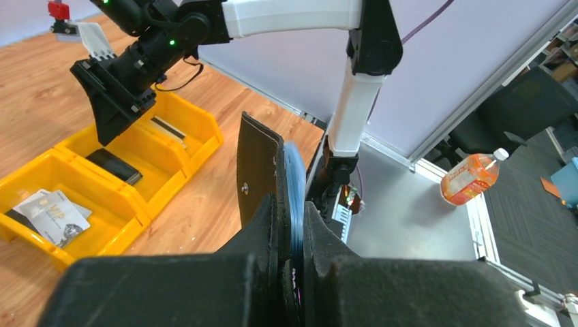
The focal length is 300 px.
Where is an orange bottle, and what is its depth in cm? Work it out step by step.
Location: (472, 176)
Opposite edges: (463, 159), (485, 188)
Size in pixels = √((485 − 463)² + (188 − 159)²) = 36 px
Actual size ≈ 9.8 cm
Distance = focal length × actual size / size in pixels = 300 × 9.8 / 36 = 81.7 cm
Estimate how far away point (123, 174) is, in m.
0.52
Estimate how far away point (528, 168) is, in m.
3.43
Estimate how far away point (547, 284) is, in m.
2.21
